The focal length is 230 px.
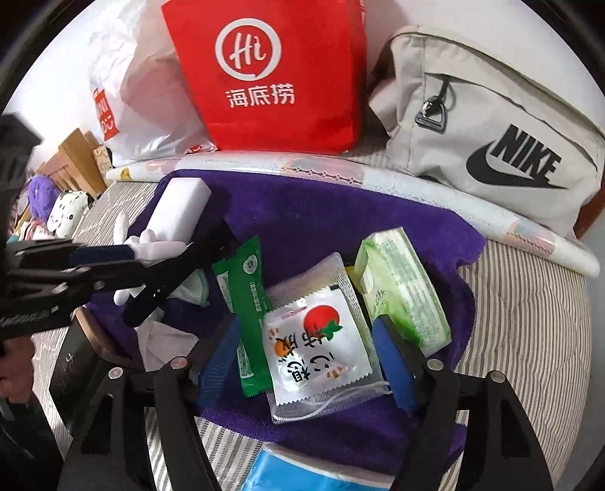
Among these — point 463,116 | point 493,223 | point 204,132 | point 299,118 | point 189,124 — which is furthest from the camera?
point 204,132

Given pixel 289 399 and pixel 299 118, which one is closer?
pixel 289 399

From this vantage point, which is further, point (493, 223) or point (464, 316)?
point (493, 223)

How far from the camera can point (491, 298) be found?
0.562 feet

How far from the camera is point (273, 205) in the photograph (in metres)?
0.23

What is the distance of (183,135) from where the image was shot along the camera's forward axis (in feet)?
0.97

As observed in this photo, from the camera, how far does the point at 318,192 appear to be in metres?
0.21

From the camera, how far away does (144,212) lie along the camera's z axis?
22.9 centimetres

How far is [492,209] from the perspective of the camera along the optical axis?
178 millimetres

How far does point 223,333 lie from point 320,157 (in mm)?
208

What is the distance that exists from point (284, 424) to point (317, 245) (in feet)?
0.49

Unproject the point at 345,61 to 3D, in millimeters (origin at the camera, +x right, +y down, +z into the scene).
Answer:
(38, -197, 172)

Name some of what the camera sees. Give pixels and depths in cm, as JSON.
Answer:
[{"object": "tomato sachet", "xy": [321, 351], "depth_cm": 13.6}, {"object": "purple towel", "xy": [321, 218], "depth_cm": 22.1}]

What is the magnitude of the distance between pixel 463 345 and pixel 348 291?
9.4 cm

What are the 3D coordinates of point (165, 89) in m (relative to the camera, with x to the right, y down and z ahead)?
(-0.214, -0.253, 0.234)

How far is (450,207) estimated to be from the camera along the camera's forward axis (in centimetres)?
18.5

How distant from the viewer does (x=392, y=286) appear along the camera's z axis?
11.8cm

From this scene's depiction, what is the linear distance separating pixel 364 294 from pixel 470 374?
0.412ft
